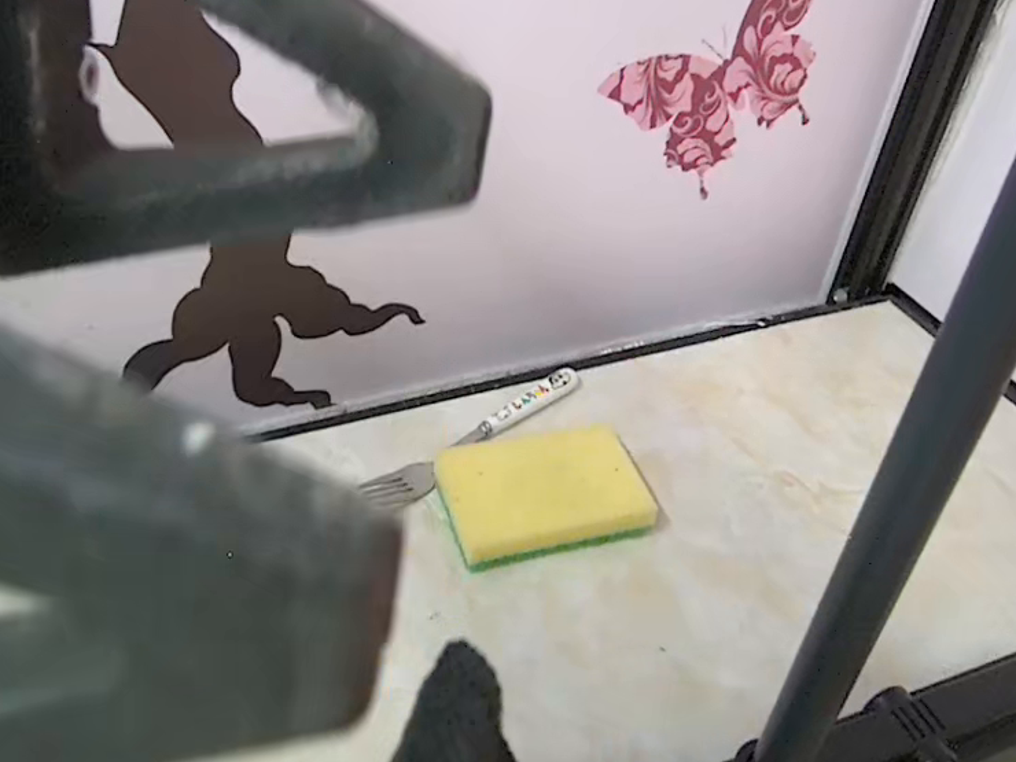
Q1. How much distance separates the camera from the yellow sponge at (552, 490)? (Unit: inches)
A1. It's 21.2 in away.

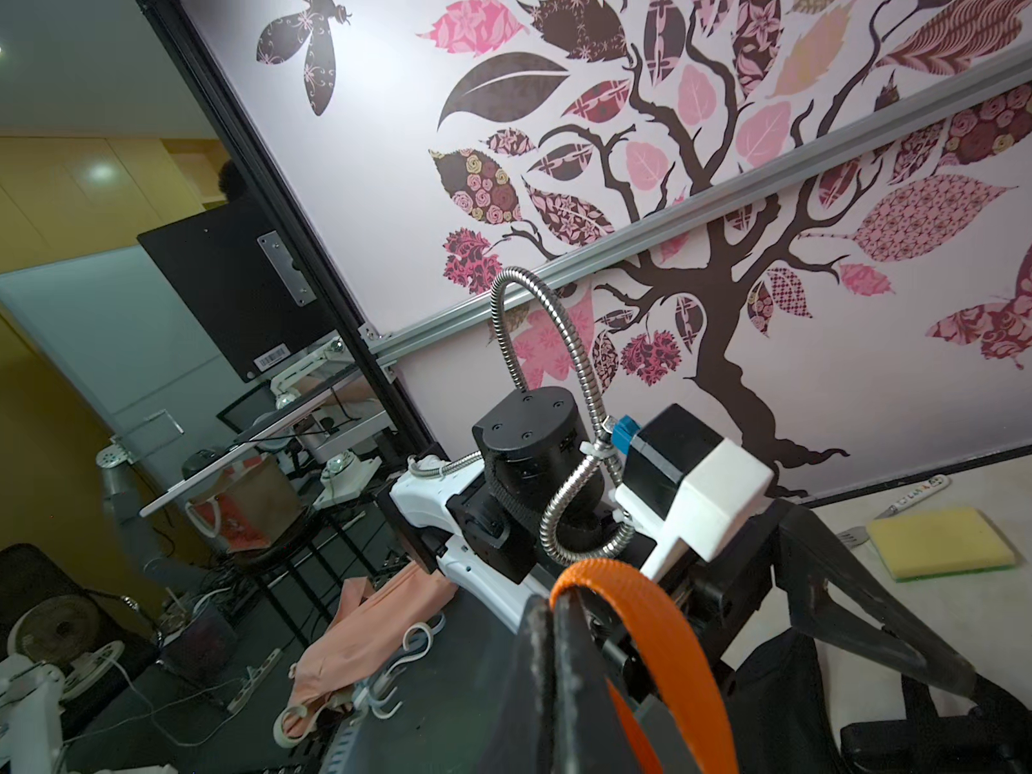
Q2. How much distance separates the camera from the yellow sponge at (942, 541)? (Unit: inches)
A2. It's 20.0 in away.

